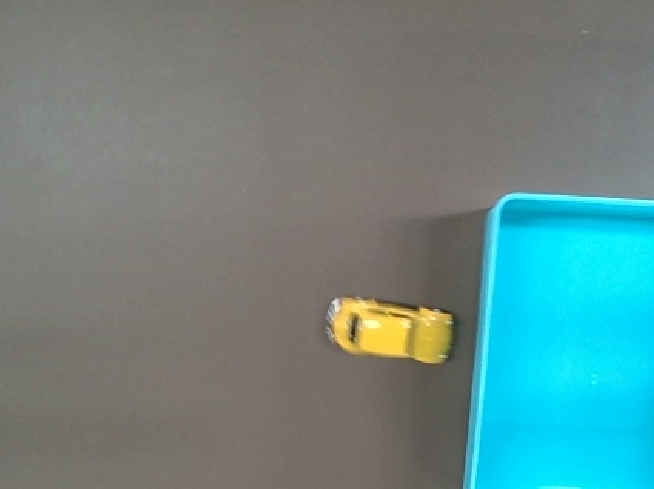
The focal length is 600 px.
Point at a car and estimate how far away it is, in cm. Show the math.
Location: (390, 332)
Endpoints: (329, 322), (452, 338)
Size in the image = √((452 - 329)² + (338 - 322)²) = 124 px
True size ≈ 11.1 cm
Depth = focal length × true size / size in the image = 600 × 11.1 / 124 = 53.7 cm
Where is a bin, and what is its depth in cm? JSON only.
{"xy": [479, 394], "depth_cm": 47.4}
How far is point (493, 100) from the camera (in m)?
0.499
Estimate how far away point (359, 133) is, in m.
0.506
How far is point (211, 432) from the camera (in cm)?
56.5
